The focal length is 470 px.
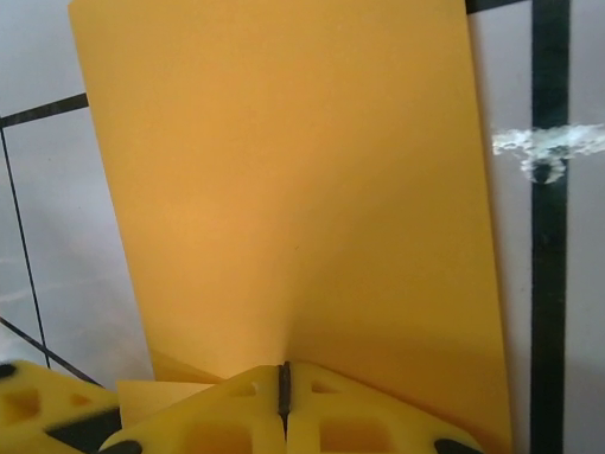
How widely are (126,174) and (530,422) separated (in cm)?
10.3

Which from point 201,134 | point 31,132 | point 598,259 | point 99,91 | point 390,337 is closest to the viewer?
point 598,259

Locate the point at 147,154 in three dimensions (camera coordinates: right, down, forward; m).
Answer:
(-0.038, -0.018, 0.112)

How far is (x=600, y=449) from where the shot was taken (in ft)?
0.198

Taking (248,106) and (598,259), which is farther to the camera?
(248,106)

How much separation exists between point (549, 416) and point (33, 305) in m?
0.205

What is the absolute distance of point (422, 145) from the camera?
2.61 inches

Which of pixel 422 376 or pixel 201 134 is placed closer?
pixel 422 376

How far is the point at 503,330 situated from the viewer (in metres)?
0.065

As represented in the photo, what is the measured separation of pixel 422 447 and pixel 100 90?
0.111 meters

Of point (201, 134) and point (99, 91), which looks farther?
point (99, 91)

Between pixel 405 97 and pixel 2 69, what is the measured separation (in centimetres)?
16.8

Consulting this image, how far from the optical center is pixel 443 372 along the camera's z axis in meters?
0.072

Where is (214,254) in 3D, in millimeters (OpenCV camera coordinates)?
(-20, 6, 103)

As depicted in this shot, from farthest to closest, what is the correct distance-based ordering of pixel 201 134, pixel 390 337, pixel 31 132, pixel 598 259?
pixel 31 132, pixel 201 134, pixel 390 337, pixel 598 259

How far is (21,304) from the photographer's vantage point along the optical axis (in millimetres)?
212

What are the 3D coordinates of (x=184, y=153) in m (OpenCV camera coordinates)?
(-0.026, -0.016, 0.102)

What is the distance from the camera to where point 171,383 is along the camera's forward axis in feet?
0.397

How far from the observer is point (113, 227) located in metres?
0.134

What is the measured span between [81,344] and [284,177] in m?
0.129

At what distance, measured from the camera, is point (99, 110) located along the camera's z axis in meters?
0.123

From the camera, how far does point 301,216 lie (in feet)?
0.276

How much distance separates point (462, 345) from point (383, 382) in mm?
17
